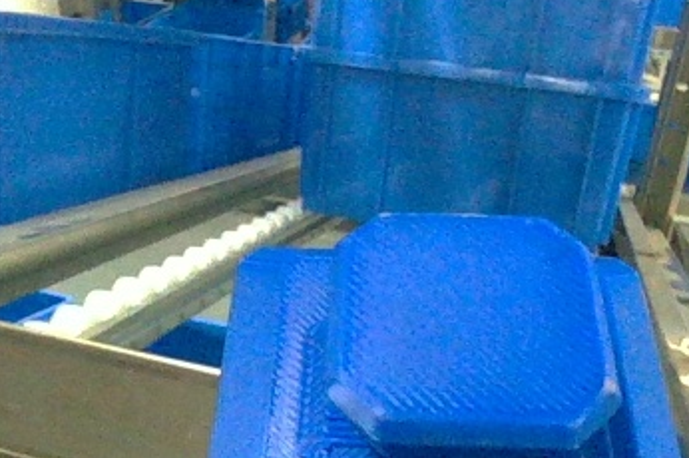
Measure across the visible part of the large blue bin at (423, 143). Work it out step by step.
Real size ≈ 32.7 cm
Endpoints: (302, 130), (625, 166)
Size in the image = √((625 − 302)² + (166 − 130)²) = 325 px
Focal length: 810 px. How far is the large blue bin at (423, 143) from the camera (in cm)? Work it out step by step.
Distance from the camera = focal length × real size / size in the image = 810 × 32.7 / 325 = 81.5 cm
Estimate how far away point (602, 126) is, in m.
0.76
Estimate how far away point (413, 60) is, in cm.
79.6
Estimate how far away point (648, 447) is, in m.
0.07
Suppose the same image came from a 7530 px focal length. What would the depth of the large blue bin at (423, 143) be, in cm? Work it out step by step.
Distance from the camera = focal length × real size / size in the image = 7530 × 32.7 / 325 = 757.6 cm
